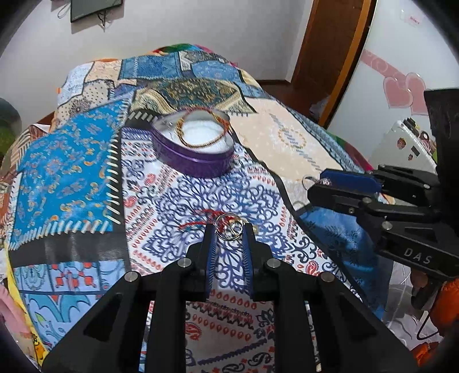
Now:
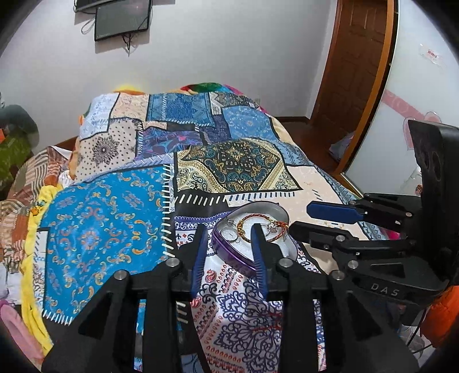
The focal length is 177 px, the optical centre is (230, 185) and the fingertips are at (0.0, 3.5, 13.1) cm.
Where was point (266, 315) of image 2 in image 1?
[201, 214]
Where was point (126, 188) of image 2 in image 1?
[89, 122]
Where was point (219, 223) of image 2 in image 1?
[160, 126]
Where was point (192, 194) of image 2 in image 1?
[141, 112]
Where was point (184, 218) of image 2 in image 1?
[131, 129]
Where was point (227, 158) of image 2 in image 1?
[180, 88]
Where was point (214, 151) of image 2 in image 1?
[168, 82]
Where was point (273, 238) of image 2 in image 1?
[213, 140]
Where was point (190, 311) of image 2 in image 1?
[123, 210]
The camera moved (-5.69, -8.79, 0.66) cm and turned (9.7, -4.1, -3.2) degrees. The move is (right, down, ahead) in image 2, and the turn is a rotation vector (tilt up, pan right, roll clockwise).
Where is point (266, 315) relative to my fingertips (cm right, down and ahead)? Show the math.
Match in image 1: (201, 214)
Lens distortion: too large to triangulate
Estimated depth ≈ 14.8 cm
Right of the camera ≈ 3.9 cm
Down from the camera ≈ 14.0 cm
From the fingertips = (right, down, depth) - fingertips = (3.9, 14.0, 14.8) - (0.0, 3.5, 13.1) = (3.9, 10.5, 1.7) cm
Between the fingers? no
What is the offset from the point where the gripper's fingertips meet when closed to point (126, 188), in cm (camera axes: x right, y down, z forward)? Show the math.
Match in image 1: (89, 122)
Lens distortion: too large to triangulate
Estimated depth ≈ 24.7 cm
Right of the camera ≈ -16.5 cm
Down from the camera ≈ 0.6 cm
From the fingertips = (right, down, depth) - fingertips = (-16.5, 0.6, 24.7) - (0.0, 3.5, 13.1) = (-16.5, -2.9, 11.6) cm
Between the fingers? no
